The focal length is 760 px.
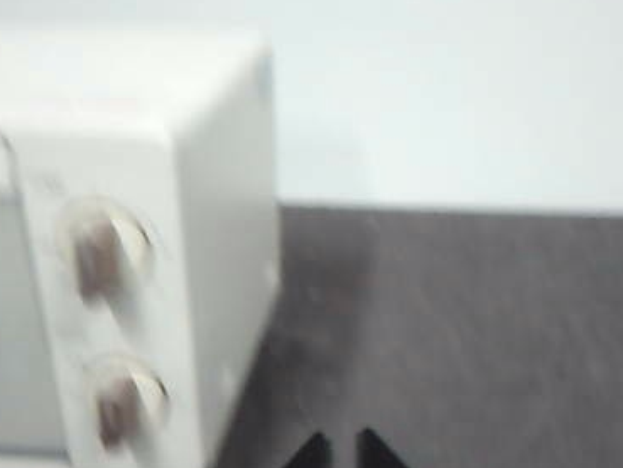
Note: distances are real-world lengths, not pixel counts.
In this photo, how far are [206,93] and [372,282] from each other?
0.977 ft

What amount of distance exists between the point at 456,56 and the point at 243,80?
351 millimetres

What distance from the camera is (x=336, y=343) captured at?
0.516 meters

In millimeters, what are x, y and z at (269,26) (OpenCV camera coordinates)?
(-38, -186, 696)

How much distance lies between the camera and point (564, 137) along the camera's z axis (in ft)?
2.319

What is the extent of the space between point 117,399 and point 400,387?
0.672 feet

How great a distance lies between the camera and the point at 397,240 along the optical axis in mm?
671

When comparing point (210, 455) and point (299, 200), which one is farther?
point (299, 200)

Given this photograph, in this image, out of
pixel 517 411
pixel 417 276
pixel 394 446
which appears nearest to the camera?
pixel 394 446

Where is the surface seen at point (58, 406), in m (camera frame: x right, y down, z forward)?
(-0.114, 0.078, 0.346)

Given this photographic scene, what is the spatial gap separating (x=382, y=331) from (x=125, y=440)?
0.783 ft

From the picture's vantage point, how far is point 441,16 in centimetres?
67.5

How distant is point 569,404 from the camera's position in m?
0.453

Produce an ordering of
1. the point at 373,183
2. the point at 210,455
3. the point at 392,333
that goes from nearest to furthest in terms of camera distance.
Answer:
the point at 210,455 < the point at 392,333 < the point at 373,183

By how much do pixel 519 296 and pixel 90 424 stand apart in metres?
0.351

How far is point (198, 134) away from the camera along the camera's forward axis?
12.35 inches

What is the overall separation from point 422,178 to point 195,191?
0.456 meters

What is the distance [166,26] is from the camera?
2.320 ft

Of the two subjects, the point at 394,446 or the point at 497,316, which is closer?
the point at 394,446

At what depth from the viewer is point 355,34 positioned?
27.17 inches

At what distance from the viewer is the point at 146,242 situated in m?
0.301

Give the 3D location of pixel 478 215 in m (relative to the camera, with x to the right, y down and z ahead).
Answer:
(0.160, -0.018, 0.726)
